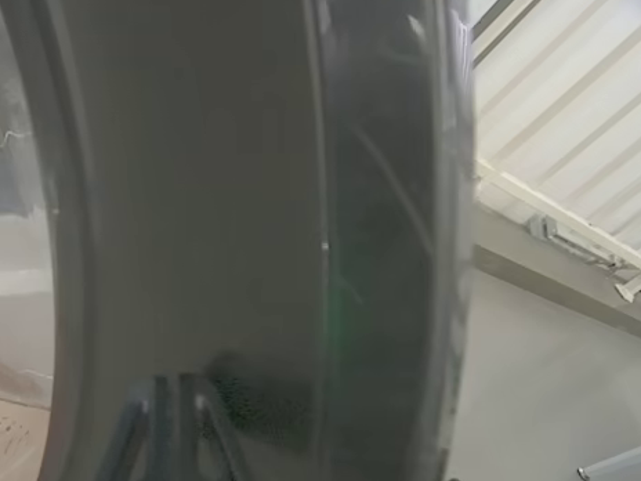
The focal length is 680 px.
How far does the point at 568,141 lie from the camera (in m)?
2.17

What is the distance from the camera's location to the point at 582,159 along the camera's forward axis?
224.5 centimetres

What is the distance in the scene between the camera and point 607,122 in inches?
85.34

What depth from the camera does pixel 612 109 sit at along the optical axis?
214.2 centimetres

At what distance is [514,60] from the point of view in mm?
1869

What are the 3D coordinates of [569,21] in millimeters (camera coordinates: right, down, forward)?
(602, -536, 1851)

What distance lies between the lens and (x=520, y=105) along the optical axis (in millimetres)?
1999

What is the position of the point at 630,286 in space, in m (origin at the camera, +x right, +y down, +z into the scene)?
(1.125, 0.180, 2.760)

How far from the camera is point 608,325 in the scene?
263.0 centimetres

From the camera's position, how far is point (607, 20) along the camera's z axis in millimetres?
1891

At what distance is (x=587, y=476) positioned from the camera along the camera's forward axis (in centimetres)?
175.9

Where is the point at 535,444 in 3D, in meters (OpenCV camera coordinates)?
(0.498, 0.485, 1.695)
